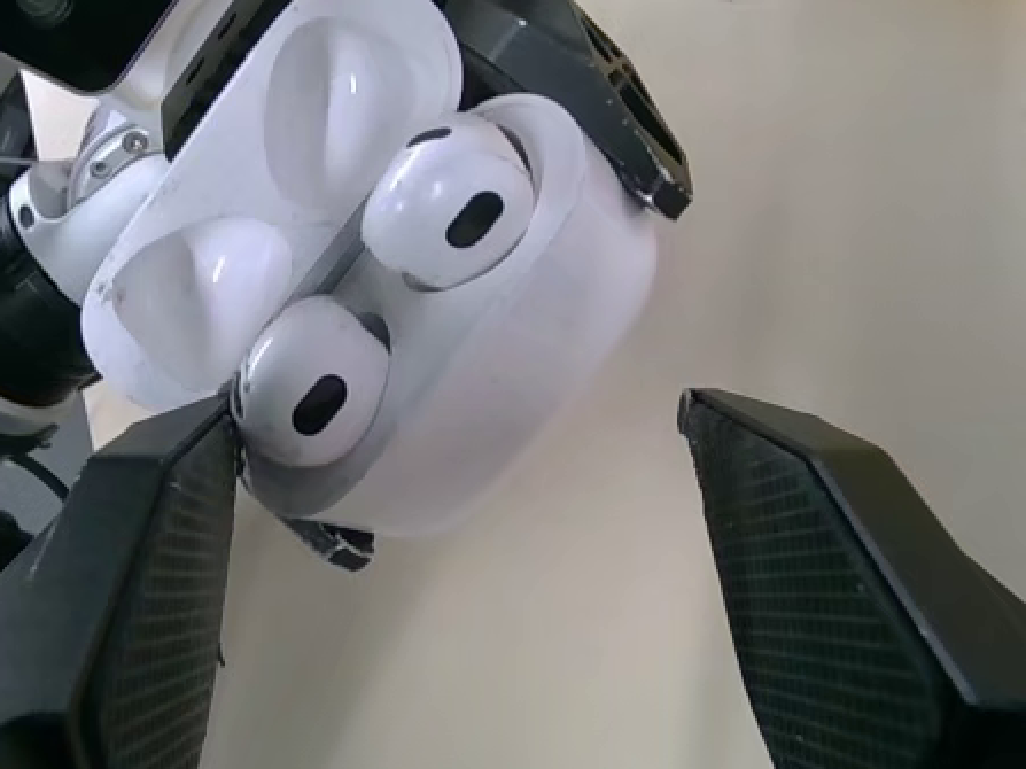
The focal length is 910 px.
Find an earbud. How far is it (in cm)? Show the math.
Location: (451, 205)
Endpoints: (401, 272), (506, 136)
Span in pixels = √((506 − 401)² + (272 − 136)²) = 172 px
Physical span ≈ 1.9 cm
Distance = focal length × physical span ÷ span in pixels = 910 × 1.9 ÷ 172 = 10.1 cm
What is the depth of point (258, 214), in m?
0.11
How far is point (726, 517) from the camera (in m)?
0.09
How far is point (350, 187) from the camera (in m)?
0.11
